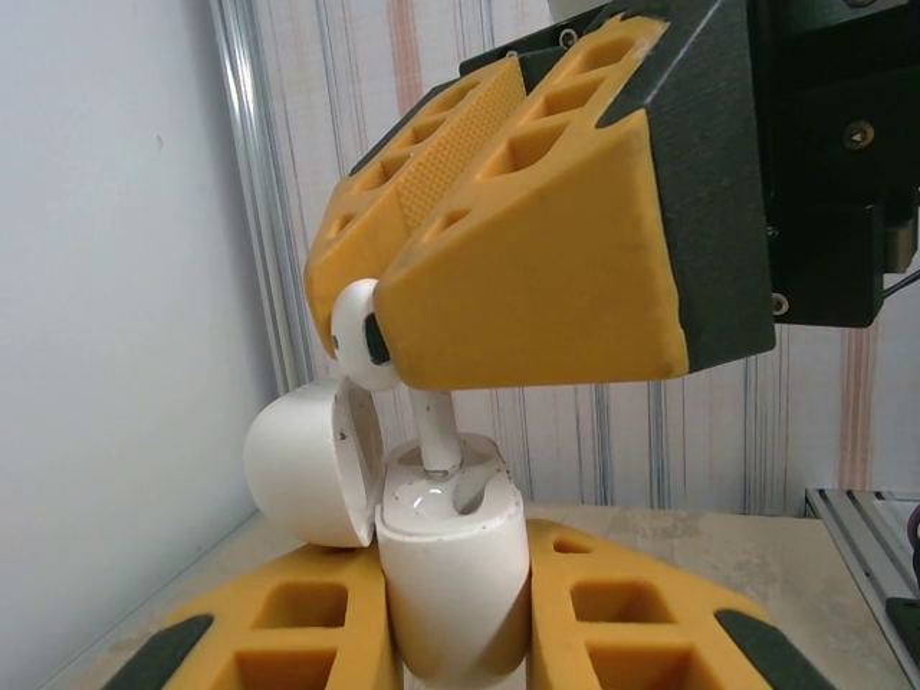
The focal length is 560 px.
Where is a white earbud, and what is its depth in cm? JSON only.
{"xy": [358, 334], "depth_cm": 7.3}
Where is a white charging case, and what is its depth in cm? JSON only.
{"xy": [453, 569], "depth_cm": 6.6}
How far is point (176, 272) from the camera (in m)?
0.770
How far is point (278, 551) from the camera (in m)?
0.699
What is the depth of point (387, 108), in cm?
76.5
